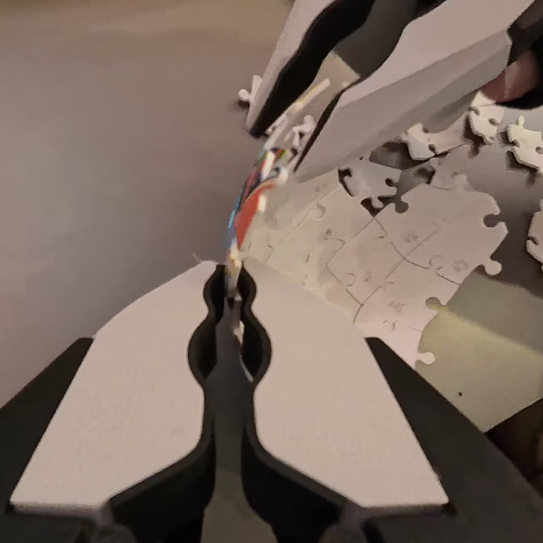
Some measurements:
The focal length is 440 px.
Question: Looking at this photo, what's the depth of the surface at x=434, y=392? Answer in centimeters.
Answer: Roughly 8.3 cm

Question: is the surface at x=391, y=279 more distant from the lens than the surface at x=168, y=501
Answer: Yes

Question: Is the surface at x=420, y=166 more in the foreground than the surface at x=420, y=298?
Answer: No

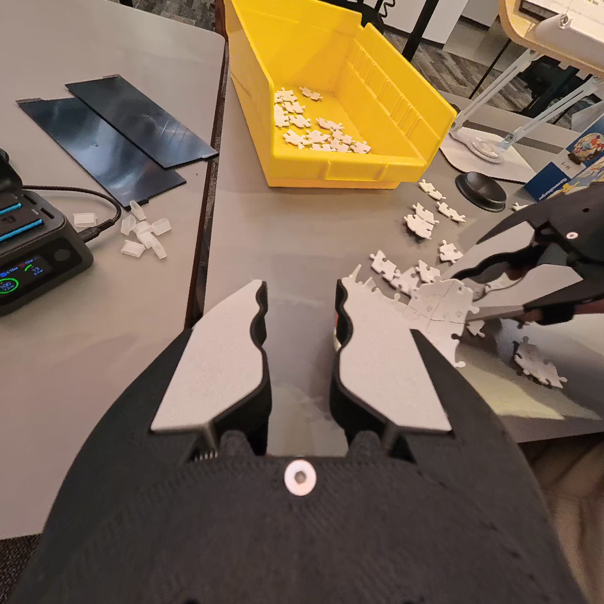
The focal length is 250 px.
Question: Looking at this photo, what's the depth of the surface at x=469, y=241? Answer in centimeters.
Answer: Roughly 34.6 cm

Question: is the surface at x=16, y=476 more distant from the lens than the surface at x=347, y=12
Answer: No

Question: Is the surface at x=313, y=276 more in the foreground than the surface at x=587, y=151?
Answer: Yes

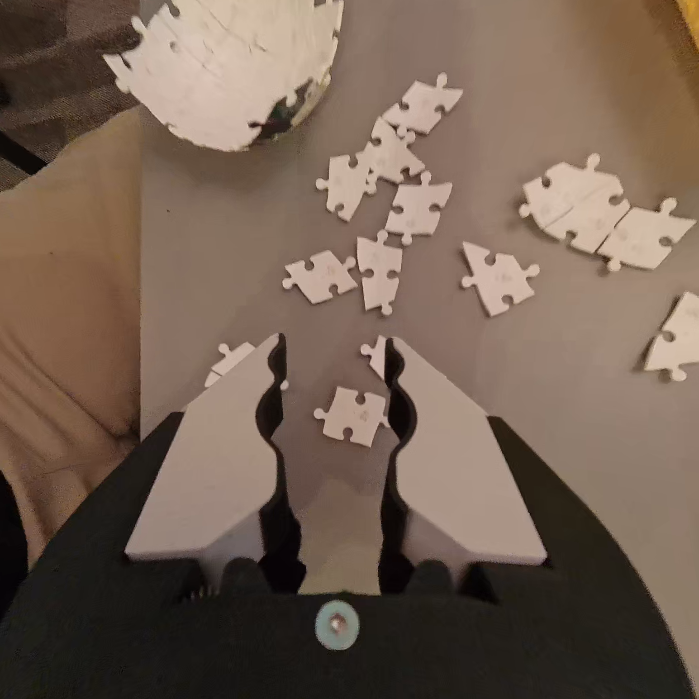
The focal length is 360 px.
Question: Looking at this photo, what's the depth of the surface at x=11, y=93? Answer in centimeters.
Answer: Roughly 121.0 cm

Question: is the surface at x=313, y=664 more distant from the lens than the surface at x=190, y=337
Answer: No

